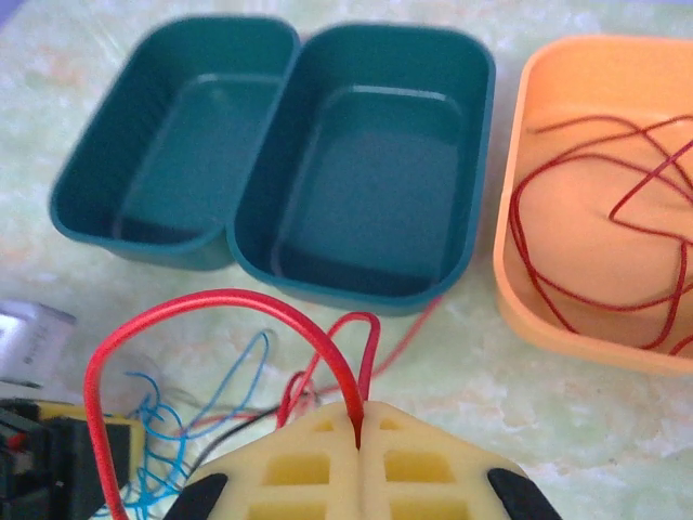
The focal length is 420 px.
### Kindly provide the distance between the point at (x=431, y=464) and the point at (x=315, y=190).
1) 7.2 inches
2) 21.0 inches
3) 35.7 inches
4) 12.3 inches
4)

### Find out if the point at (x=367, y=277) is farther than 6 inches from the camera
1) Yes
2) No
1)

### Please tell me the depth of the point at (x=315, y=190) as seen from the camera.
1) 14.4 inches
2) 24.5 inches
1)

